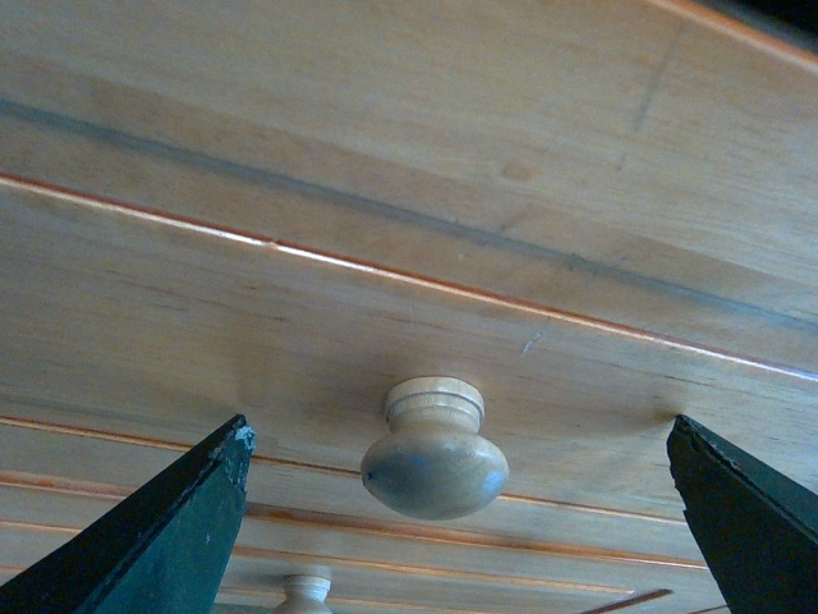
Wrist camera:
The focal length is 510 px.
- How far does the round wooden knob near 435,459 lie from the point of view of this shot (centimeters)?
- 8.0 cm
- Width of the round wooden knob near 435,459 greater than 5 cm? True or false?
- false
